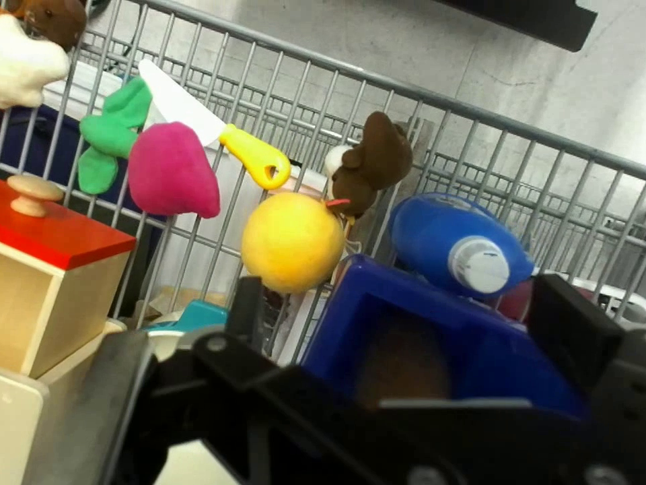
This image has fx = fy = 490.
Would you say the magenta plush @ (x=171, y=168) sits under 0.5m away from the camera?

yep

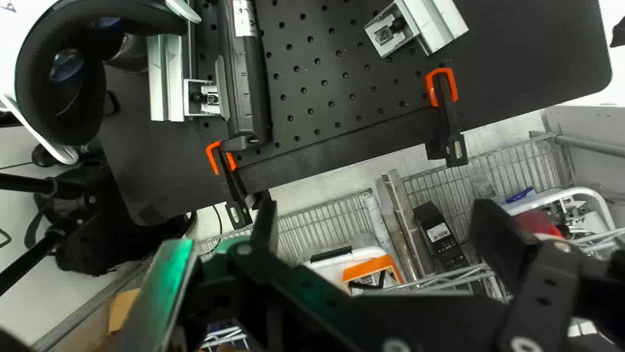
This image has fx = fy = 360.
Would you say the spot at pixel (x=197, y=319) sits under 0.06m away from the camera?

nope

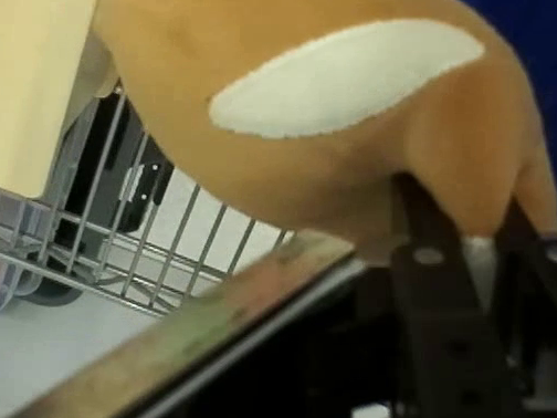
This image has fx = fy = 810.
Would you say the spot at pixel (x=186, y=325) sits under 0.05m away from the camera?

nope

